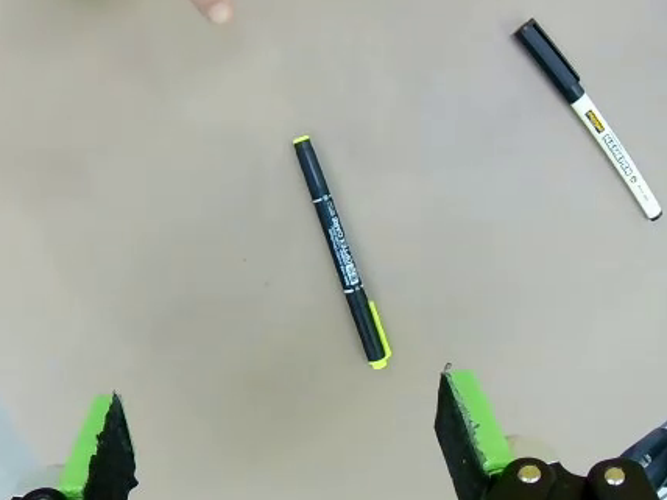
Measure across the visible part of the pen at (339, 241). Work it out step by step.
Real size ≈ 13.6 cm
Edges: (302, 136), (383, 366)
Size in pixels = √((383 - 302)² + (366 - 136)²) = 244 px
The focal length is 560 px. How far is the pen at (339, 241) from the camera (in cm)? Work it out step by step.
Distance from the camera = focal length · real size / size in pixels = 560 · 13.6 / 244 = 31.2 cm
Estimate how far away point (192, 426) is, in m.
0.34
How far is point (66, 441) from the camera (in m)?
0.35
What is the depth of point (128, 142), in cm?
31.6
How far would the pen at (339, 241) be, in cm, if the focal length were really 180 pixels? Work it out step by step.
Distance from the camera = focal length · real size / size in pixels = 180 · 13.6 / 244 = 10.0 cm
